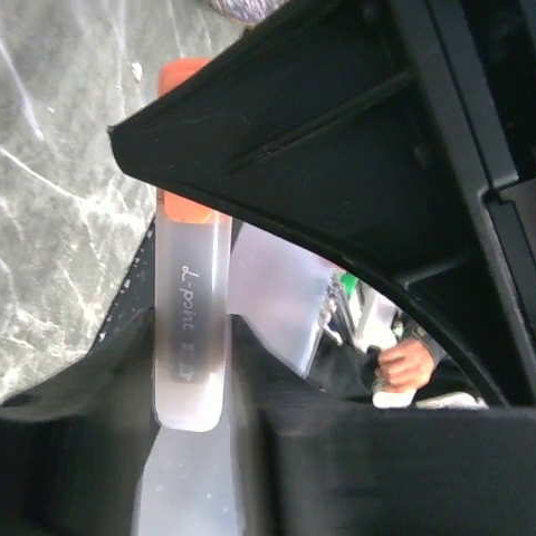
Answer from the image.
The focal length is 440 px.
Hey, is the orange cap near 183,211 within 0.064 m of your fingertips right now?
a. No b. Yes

b

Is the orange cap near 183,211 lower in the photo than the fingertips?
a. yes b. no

b

